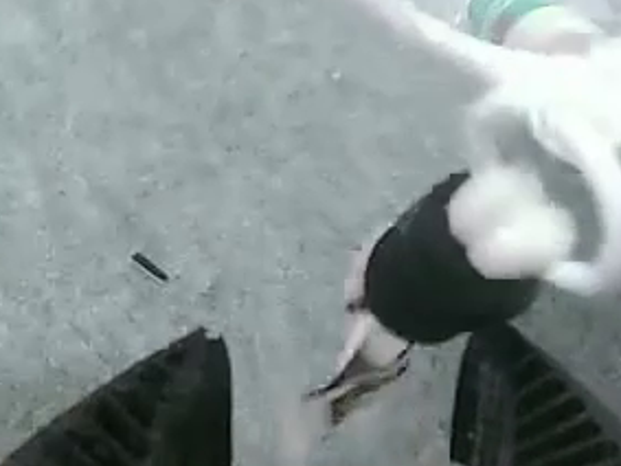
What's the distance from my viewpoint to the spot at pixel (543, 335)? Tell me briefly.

In this image, the depth of the spot at pixel (543, 335) is roughly 29.2 cm.

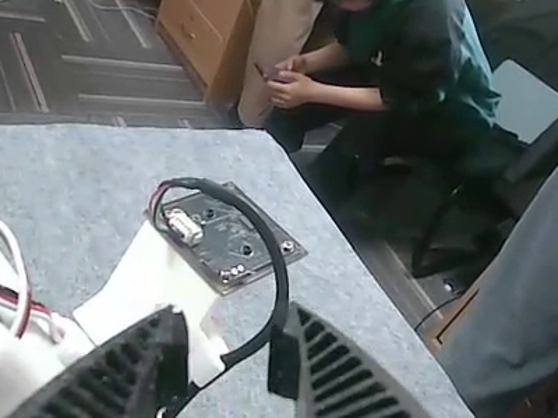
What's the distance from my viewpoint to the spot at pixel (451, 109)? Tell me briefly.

In this image, the depth of the spot at pixel (451, 109) is roughly 144.9 cm.

